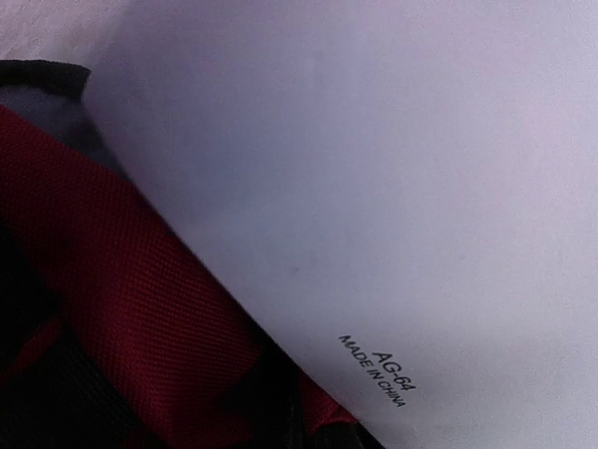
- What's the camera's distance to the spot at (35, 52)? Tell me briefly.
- It's 4.0 inches away.
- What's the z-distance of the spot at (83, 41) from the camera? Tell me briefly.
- The camera is 4.1 inches from the spot at (83, 41).
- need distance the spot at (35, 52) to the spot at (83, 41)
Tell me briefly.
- I'd say 1.2 inches.
